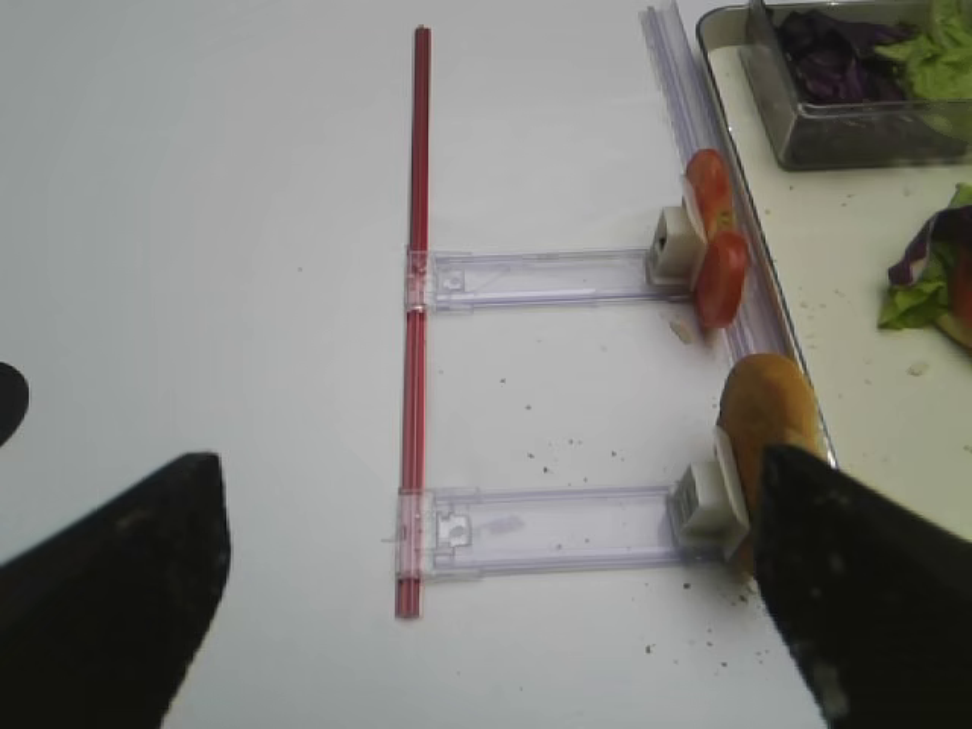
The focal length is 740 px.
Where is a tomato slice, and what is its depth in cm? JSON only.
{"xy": [720, 280], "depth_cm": 34.4}
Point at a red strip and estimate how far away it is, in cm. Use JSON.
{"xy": [413, 418], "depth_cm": 36.3}
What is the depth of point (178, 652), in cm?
10.4
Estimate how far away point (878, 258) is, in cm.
40.9
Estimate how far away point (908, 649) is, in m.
0.08
